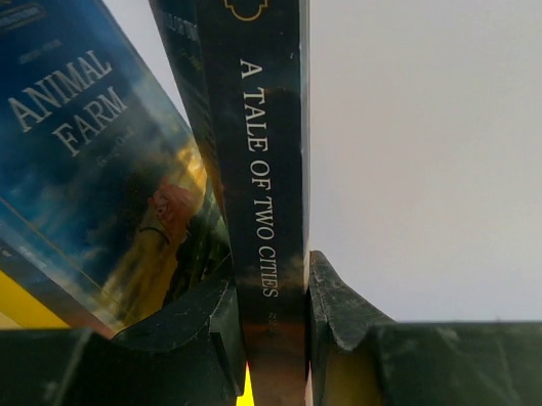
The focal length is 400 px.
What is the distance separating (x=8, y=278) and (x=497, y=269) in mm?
546

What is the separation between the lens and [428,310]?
57.8 cm

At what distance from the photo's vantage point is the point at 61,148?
0.577ft

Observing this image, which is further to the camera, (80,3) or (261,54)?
(80,3)

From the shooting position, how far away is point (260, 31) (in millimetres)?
71

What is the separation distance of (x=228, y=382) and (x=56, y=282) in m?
0.10

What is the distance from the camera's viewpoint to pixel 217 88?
78 millimetres

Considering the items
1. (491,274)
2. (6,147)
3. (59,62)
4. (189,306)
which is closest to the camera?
(189,306)

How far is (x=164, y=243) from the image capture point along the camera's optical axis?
0.21m

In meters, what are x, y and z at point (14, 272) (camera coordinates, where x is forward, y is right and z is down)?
(0.154, -0.096, 0.026)

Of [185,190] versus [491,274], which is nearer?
[185,190]

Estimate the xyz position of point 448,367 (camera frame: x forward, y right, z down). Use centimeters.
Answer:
(3.1, 1.4, 1.3)

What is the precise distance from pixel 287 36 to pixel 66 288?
135 millimetres

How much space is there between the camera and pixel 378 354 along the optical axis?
0.117ft

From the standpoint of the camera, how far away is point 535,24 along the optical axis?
1.115 ft

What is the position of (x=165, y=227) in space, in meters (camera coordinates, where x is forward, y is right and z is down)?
(0.218, -0.056, 0.013)

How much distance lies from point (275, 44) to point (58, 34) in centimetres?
16.8

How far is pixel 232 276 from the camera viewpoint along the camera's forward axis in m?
0.11

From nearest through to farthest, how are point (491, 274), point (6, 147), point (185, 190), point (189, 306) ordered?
point (189, 306)
point (6, 147)
point (185, 190)
point (491, 274)

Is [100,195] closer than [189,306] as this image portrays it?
No

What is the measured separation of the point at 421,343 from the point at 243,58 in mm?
59

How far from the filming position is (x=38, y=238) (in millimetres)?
154

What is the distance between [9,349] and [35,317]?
6.01 inches
